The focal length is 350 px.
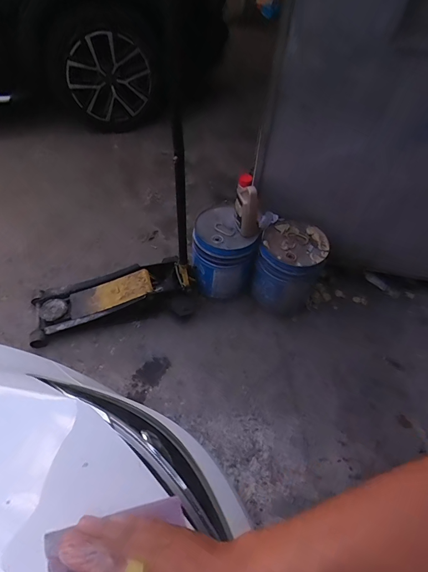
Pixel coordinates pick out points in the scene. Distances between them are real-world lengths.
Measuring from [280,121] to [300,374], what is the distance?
39.36 inches

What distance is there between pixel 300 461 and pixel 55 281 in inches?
52.12

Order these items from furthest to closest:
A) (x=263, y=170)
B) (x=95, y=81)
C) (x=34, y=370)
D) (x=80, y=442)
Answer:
(x=95, y=81), (x=263, y=170), (x=34, y=370), (x=80, y=442)

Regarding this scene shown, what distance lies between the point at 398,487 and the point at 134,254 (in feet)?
5.35

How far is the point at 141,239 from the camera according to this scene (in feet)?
6.06

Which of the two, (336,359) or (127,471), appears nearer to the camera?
(127,471)

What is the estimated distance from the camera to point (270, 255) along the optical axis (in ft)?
4.47

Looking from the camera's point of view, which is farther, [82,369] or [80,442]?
[82,369]

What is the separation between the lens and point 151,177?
2.06 m

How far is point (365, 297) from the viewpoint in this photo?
1.77 metres

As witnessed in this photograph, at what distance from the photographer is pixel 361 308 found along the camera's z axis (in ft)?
5.66

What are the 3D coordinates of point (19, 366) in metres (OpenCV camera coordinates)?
(-0.305, 0.126, 0.546)

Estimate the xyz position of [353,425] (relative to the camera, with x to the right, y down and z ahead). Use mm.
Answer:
(555, 553, 1382)

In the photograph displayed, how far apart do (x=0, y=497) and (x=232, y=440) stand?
996 mm

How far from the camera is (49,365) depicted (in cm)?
62.3

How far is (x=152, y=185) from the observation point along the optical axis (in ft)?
6.76

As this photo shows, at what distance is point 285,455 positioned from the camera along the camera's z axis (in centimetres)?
122.9

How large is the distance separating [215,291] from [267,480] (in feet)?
2.46

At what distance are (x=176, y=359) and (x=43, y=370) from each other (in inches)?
32.88

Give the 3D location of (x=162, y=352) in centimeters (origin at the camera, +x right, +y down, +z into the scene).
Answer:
(-21.1, 27.2, 141.7)

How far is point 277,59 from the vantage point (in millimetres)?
1106

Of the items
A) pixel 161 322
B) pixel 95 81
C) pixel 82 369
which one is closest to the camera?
pixel 82 369

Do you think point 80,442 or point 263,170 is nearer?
point 80,442
